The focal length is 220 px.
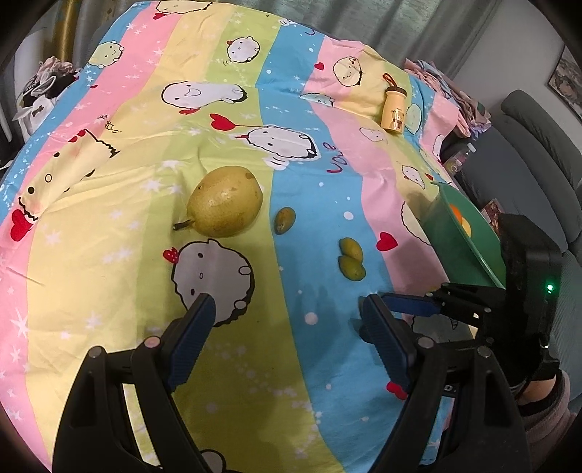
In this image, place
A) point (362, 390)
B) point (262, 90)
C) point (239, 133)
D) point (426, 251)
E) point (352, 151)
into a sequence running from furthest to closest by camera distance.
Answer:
1. point (262, 90)
2. point (352, 151)
3. point (239, 133)
4. point (426, 251)
5. point (362, 390)

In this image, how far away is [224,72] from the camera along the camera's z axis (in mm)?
392

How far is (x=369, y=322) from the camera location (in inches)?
3.96

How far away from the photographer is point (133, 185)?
0.154 m

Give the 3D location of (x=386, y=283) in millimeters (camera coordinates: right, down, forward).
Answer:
(100, 48, 218)

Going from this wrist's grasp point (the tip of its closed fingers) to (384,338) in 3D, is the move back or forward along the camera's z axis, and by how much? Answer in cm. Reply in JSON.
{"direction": "back", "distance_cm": 4.8}

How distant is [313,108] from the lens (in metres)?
0.429

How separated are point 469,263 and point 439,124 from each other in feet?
2.292

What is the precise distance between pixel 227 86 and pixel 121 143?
25.6cm

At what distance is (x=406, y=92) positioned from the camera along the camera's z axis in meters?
0.482

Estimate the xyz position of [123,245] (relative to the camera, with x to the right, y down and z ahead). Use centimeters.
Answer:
(-12.5, 0.5, 13.1)

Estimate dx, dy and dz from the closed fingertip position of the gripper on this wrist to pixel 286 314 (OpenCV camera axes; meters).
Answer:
(-0.004, 0.026, 0.041)

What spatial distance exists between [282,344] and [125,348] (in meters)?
0.112

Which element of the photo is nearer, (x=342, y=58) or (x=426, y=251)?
(x=426, y=251)

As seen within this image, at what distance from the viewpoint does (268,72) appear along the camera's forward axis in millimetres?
430

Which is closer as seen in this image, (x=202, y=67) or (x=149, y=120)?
(x=149, y=120)

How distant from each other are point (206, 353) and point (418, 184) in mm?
451

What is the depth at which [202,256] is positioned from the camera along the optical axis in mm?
163

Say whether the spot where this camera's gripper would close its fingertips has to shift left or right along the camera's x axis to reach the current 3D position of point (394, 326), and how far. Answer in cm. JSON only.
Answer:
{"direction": "right", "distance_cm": 4.3}

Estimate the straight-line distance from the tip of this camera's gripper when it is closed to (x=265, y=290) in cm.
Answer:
5.3

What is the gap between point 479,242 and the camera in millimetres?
307

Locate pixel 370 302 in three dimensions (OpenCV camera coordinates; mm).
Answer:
(39, 32, 103)

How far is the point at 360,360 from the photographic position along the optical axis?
0.532ft

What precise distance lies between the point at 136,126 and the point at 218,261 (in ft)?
0.797

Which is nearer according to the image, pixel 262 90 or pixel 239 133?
pixel 239 133

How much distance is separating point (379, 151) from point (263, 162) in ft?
0.912

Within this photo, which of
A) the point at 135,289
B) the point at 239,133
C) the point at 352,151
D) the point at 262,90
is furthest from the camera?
the point at 262,90
